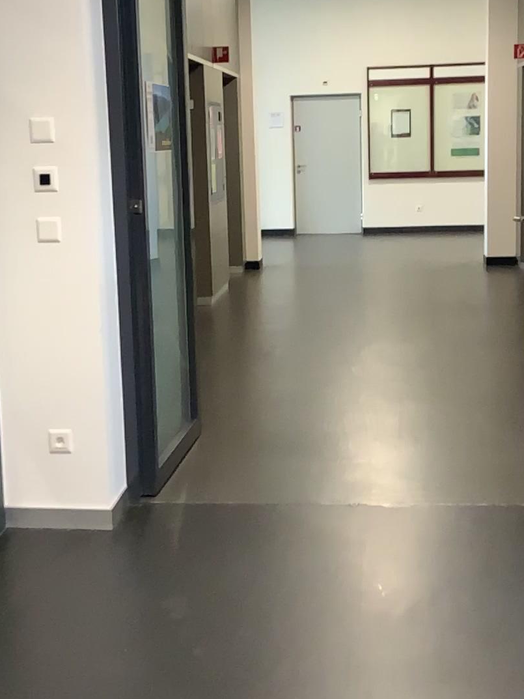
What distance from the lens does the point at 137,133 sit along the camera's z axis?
3.96m

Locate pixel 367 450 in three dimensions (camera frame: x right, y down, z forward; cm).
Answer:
(48, 46, 477)

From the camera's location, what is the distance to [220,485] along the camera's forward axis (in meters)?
4.42

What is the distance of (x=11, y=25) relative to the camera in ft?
12.1

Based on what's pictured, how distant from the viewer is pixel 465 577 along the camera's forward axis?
137 inches

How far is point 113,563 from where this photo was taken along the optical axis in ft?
12.1

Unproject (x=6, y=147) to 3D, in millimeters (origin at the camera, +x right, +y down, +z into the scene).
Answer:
(-935, -737, 3789)

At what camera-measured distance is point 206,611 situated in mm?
3305

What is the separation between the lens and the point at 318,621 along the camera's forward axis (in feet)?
10.5

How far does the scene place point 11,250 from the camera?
3.87 meters

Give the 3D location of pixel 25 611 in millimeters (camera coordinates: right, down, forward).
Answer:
(-738, 817, 3340)

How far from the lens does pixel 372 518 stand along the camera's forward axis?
4005 mm
